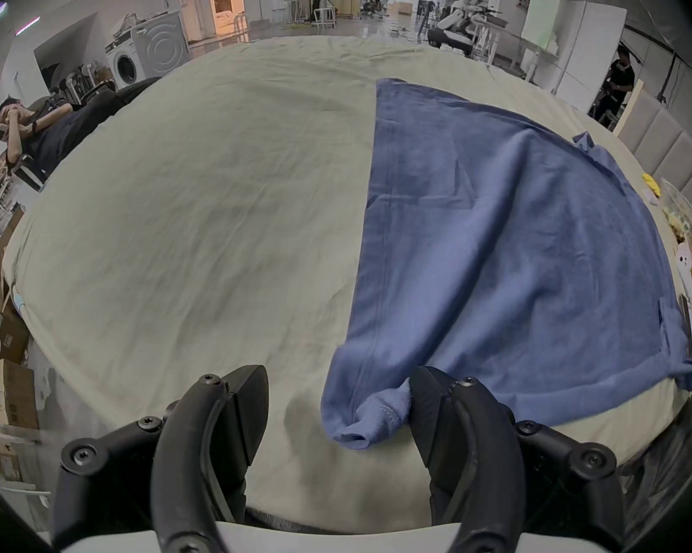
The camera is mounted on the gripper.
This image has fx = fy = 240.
In this photo, of the spot at x=520, y=128 and the spot at x=206, y=321, the more distant one is the spot at x=520, y=128.
The camera sees the spot at x=361, y=85 at a depth of 316mm.
When the spot at x=182, y=250 and the spot at x=395, y=355 are compared by distance to the camera, the closer is the spot at x=395, y=355.
Seen from the camera, the spot at x=476, y=290 lies at a depth of 157mm.
The depth of the spot at x=441, y=293 is 148mm.
